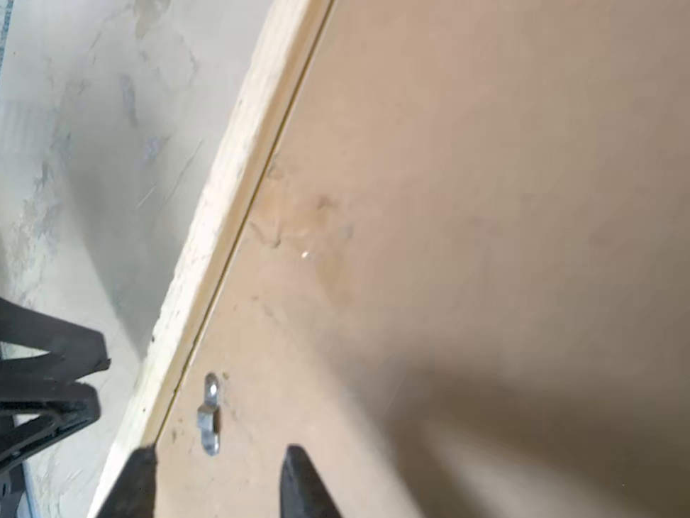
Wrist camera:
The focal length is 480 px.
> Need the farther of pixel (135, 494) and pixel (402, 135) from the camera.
That's pixel (402, 135).
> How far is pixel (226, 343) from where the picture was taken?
That's 6 inches.
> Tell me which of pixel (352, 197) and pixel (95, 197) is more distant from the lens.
The more distant is pixel (95, 197).
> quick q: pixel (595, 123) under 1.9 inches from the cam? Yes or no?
No.
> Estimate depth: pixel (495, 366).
About 4 inches.
